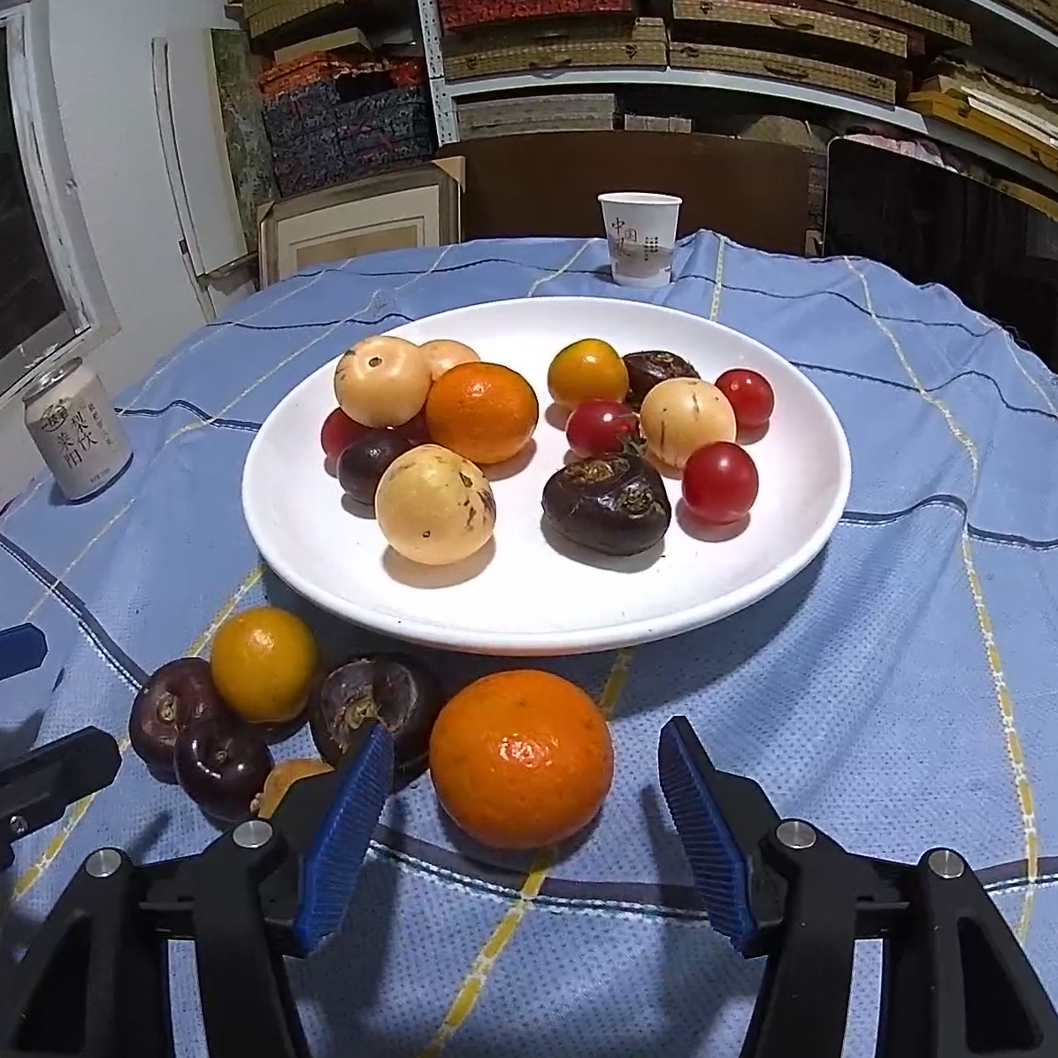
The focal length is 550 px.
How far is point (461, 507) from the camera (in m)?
0.171
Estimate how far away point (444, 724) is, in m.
0.128
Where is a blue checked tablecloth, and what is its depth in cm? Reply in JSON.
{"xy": [968, 695], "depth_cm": 14.3}
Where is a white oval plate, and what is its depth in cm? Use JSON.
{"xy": [808, 536], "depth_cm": 15.6}
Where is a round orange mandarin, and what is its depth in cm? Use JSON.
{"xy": [521, 757], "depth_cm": 11.5}
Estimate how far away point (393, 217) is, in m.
1.124
